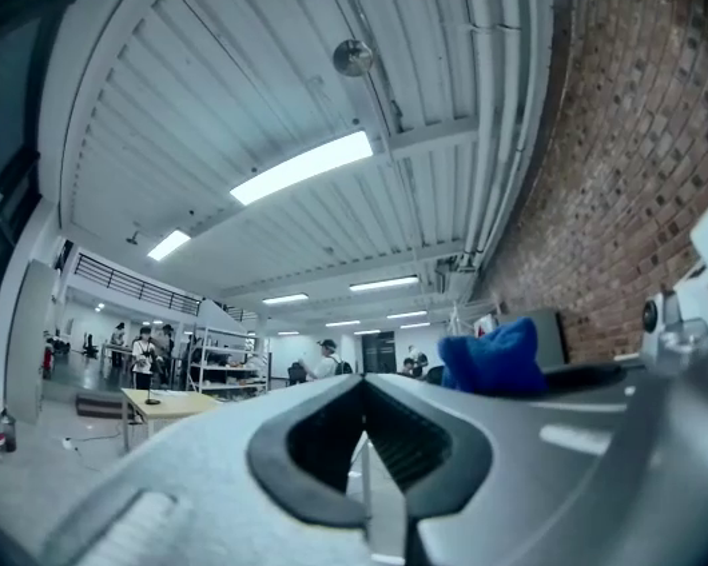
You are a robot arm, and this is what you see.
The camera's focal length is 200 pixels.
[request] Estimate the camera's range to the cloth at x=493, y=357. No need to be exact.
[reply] 0.1 metres
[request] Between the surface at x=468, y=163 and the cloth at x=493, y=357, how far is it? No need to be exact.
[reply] 2.1 metres
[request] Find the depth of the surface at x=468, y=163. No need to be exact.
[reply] 1.5 metres
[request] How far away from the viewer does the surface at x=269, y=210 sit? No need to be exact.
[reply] 2.1 metres
